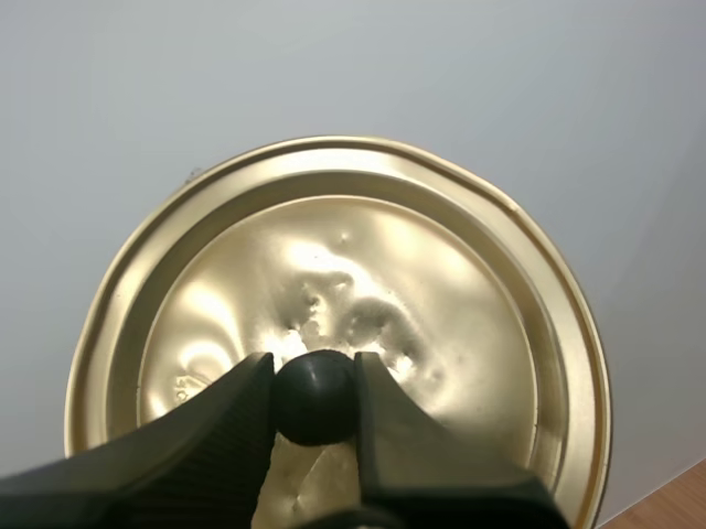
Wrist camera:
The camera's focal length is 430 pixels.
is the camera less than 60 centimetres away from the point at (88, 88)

yes

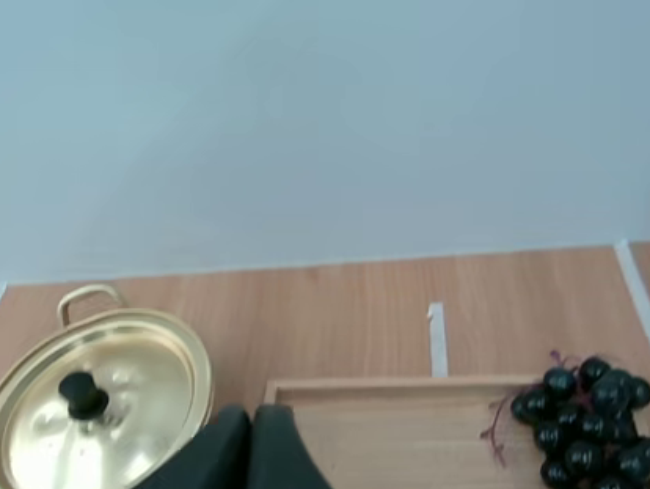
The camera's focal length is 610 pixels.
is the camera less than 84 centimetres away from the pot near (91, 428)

yes

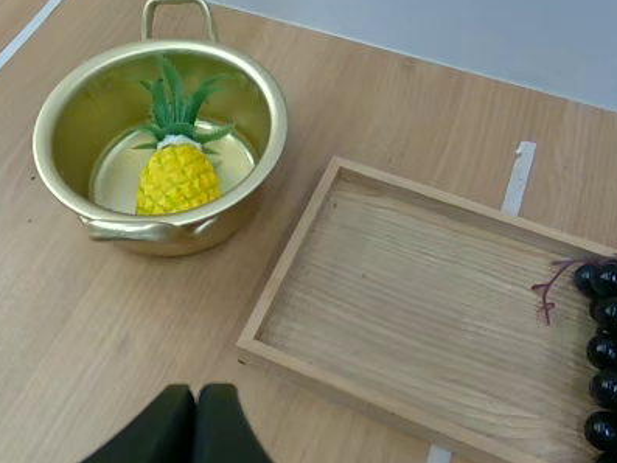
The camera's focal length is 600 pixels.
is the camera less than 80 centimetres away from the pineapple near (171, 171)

yes

